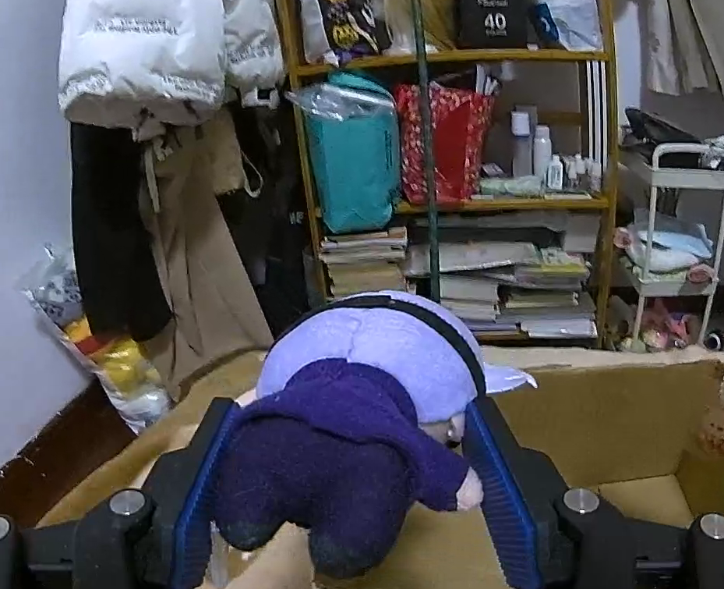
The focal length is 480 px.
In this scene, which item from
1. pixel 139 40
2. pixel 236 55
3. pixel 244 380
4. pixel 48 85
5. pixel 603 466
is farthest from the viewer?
pixel 48 85

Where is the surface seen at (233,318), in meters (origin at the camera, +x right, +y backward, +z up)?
(-0.298, -1.092, -0.057)

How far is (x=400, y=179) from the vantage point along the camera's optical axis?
1012 millimetres

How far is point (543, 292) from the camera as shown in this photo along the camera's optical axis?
1.11 metres

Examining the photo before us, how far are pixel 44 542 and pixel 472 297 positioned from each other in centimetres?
109.0

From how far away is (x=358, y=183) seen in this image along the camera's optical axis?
3.193 feet

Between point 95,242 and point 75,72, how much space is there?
38.4 centimetres

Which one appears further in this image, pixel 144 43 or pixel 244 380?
pixel 144 43

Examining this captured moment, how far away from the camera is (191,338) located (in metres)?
1.07

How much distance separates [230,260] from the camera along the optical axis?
1.03 meters

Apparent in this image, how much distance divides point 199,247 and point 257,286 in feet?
0.57

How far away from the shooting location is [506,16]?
2.750ft

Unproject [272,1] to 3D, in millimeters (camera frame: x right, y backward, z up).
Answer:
(-181, -841, 597)

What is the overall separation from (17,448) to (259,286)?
0.72 metres

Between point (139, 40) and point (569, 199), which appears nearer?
point (139, 40)

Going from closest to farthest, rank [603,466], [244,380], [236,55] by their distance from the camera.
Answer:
[603,466] < [244,380] < [236,55]

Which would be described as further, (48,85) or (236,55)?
(48,85)

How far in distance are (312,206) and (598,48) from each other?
71.5cm

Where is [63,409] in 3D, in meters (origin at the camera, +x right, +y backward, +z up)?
(-0.748, -1.018, -0.295)

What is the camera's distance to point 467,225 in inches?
42.74

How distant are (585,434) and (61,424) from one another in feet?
3.85

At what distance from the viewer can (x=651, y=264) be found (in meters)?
0.85

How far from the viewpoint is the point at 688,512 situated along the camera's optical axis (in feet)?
0.85
